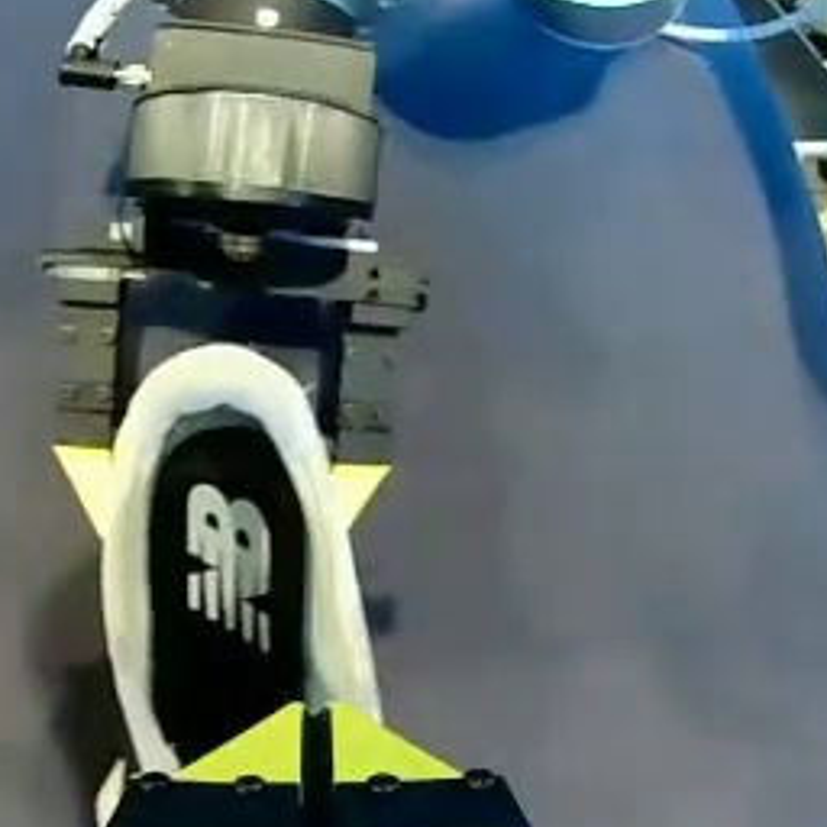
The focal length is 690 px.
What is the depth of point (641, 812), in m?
0.285
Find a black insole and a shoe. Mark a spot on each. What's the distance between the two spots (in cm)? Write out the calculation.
Black insole: pixel (230, 518), depth ~ 24.3 cm
Shoe: pixel (237, 621), depth ~ 23.9 cm
Offset in the image plane ~ 3.7 cm
Depth offset = 24.3 - 23.9 = 0.4 cm
Total distance = sqrt(offset in the image plane**2 + depth offset**2) = sqrt(3.7**2 + 0.4**2) = 3.7 cm
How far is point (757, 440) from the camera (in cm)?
33.4
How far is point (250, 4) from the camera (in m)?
0.181
